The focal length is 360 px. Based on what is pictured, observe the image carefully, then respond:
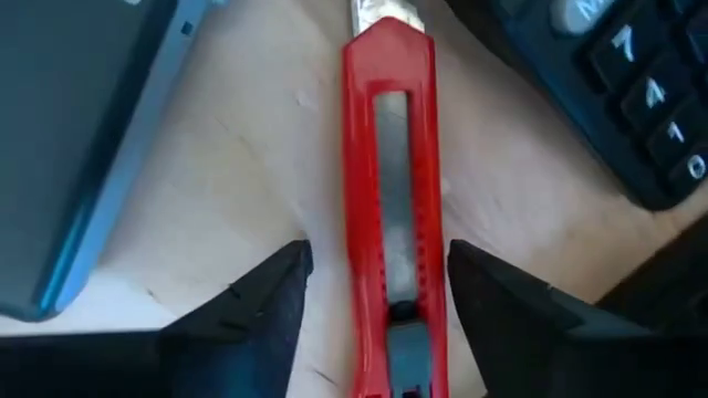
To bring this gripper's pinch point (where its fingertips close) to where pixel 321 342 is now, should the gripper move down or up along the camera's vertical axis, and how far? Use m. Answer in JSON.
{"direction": "down", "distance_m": 0.028}

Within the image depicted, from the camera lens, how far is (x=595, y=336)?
0.056m

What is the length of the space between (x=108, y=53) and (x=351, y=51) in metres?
0.054

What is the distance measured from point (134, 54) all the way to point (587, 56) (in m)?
0.105

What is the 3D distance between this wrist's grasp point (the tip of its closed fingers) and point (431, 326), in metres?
0.024

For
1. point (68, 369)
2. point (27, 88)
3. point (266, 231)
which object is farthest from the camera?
point (266, 231)

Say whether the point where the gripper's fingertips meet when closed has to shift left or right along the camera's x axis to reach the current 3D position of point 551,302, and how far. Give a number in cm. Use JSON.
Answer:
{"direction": "right", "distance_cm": 2.7}

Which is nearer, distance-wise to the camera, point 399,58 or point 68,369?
point 68,369

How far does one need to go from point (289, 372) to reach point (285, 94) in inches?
2.71

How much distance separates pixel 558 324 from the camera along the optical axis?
2.45 inches

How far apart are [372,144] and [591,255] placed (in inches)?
3.61

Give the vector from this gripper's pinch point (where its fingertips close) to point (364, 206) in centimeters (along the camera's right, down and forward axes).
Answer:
(-0.8, -1.7, -1.0)

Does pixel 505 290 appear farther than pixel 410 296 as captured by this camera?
No

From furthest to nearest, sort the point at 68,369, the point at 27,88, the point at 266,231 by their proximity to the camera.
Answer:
the point at 266,231 > the point at 27,88 > the point at 68,369

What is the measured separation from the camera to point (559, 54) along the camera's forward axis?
0.086m

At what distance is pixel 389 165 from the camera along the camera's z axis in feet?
0.325

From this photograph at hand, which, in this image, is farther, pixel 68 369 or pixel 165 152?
pixel 165 152

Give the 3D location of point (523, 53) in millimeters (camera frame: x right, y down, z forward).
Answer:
(41, -36, 87)

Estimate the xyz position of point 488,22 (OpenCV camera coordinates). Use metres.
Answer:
(0.033, -0.044, 0.087)

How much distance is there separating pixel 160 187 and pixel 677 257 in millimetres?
172

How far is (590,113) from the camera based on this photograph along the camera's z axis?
0.309ft

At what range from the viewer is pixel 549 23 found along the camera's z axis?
8.2cm

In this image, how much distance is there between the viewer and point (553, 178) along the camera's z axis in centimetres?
11.5

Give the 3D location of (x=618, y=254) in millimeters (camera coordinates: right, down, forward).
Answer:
(96, 20, 128)

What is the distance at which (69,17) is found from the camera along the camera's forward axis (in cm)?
7.2

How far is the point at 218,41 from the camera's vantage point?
88 millimetres
